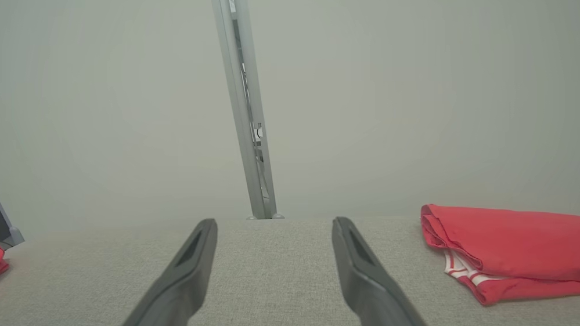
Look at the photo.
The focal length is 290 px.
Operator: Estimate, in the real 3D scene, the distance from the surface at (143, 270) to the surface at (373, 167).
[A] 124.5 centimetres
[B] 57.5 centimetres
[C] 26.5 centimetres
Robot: B
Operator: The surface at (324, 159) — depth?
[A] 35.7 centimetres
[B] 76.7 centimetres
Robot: B
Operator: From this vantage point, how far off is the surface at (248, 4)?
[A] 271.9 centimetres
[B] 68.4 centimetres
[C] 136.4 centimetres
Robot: B
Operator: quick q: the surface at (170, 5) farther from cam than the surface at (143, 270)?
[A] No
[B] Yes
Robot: B
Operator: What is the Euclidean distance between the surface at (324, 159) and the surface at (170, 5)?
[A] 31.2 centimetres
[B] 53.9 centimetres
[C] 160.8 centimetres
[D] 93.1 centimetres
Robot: B
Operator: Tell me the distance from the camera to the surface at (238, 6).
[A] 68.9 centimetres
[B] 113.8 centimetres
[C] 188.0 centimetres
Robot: A
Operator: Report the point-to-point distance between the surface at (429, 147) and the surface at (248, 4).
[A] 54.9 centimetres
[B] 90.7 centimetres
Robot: A
